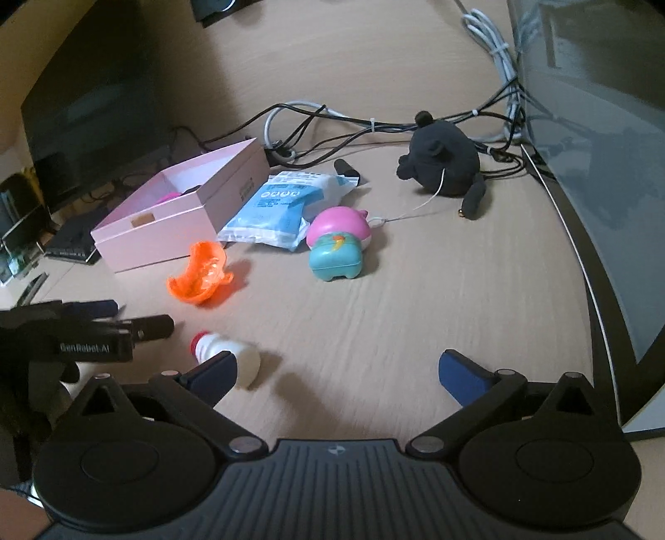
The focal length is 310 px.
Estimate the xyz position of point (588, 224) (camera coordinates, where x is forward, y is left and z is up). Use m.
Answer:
(0.143, -0.155, 0.036)

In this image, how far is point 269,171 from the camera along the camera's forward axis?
0.438m

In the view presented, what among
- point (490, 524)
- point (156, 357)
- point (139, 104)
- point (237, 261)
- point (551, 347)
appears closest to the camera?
point (490, 524)

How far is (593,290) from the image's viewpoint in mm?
131

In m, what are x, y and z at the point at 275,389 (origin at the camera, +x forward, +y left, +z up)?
(0.168, 0.035, -0.061)

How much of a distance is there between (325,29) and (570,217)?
0.425 metres

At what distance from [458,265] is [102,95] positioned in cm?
67.0

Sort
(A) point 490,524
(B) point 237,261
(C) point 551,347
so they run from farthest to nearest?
(B) point 237,261 > (C) point 551,347 > (A) point 490,524

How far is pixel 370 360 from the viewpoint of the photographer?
17.0 centimetres

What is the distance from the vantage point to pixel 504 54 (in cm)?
27.6

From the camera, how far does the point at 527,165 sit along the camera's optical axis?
298 mm

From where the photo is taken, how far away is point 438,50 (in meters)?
0.329

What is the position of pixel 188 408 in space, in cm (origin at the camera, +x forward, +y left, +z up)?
(6.6, 3.7, -3.1)

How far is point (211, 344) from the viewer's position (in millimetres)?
168

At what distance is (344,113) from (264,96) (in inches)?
5.88

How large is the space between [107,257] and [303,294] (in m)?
0.299

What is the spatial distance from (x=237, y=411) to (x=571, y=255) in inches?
10.20

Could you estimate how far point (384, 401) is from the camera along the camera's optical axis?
0.489 feet

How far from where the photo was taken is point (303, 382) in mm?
168

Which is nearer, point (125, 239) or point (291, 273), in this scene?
point (291, 273)

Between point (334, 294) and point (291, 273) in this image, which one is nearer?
point (334, 294)

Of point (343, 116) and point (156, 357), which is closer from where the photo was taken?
point (156, 357)

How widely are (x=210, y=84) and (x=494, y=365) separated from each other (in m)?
0.624
